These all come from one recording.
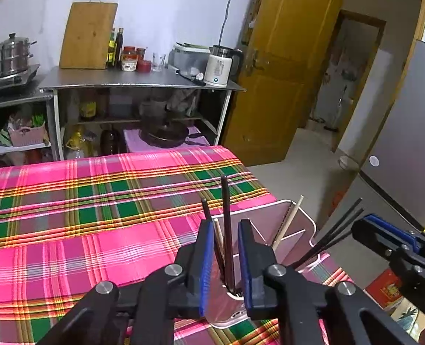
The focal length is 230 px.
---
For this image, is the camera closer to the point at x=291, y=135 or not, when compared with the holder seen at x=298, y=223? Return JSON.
{"result": false}
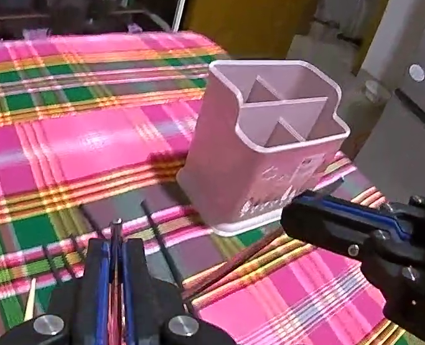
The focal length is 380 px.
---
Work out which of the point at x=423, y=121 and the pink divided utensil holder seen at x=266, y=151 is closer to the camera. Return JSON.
{"result": "pink divided utensil holder seen at x=266, y=151"}
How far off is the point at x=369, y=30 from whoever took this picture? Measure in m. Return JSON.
{"result_m": 2.93}
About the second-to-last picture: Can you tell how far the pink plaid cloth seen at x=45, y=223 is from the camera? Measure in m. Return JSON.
{"result_m": 0.33}
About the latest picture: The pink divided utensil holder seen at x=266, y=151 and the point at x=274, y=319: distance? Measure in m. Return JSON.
{"result_m": 0.15}
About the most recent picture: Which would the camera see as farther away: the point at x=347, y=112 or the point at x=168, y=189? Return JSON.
{"result": "point at x=347, y=112"}
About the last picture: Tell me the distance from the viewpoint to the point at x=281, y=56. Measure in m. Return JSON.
{"result_m": 2.28}
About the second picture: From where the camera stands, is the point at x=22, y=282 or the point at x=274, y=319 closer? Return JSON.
{"result": "point at x=22, y=282"}
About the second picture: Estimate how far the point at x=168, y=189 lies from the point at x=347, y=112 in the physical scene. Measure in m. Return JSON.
{"result_m": 2.32}
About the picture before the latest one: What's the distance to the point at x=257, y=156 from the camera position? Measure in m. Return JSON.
{"result_m": 1.99}
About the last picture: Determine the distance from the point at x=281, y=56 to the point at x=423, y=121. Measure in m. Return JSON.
{"result_m": 1.30}
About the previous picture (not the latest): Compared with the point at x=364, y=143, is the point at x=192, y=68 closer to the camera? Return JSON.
{"result": true}
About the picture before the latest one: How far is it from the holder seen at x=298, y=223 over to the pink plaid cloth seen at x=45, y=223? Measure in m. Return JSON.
{"result_m": 0.44}
